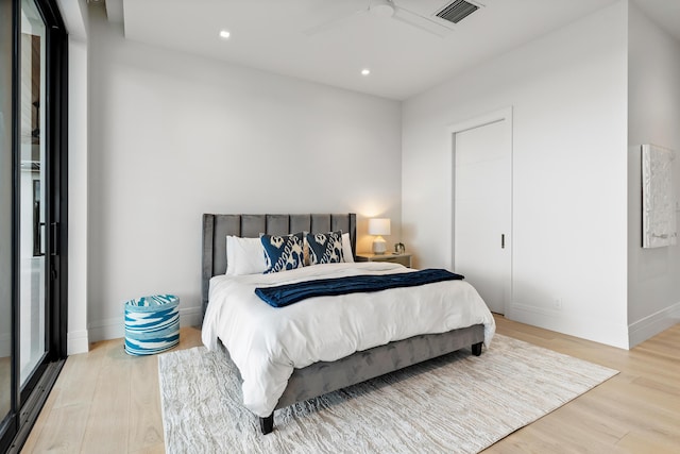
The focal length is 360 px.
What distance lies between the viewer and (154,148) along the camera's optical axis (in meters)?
3.63

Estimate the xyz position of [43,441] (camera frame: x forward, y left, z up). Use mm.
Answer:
(1849, 1543, -1115)

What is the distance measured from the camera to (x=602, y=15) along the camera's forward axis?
3148 mm

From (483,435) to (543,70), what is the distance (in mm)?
3451

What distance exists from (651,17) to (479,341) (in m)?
3.39

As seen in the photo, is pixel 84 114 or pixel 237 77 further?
pixel 237 77

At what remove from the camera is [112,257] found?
11.3 feet

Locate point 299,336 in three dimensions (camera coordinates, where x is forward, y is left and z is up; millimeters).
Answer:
(2000, 230, -615)

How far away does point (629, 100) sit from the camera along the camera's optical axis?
10.0ft

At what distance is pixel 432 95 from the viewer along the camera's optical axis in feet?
16.1

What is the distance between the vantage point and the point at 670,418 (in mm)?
2037

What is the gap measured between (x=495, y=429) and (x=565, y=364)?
123 centimetres

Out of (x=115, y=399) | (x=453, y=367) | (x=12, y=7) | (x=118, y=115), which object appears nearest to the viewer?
(x=12, y=7)

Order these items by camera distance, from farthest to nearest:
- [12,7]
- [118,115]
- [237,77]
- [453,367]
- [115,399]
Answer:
[237,77], [118,115], [453,367], [115,399], [12,7]

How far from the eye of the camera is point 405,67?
13.9 ft

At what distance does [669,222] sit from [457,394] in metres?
2.98

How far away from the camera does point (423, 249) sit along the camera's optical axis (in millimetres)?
5086

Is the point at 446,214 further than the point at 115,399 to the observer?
Yes

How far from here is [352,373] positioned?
7.24ft

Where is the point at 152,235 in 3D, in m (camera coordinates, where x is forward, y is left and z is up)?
(3.63, 1.91, -0.09)

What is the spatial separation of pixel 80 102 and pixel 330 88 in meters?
2.82

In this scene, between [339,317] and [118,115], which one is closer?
[339,317]

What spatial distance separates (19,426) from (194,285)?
6.54 ft
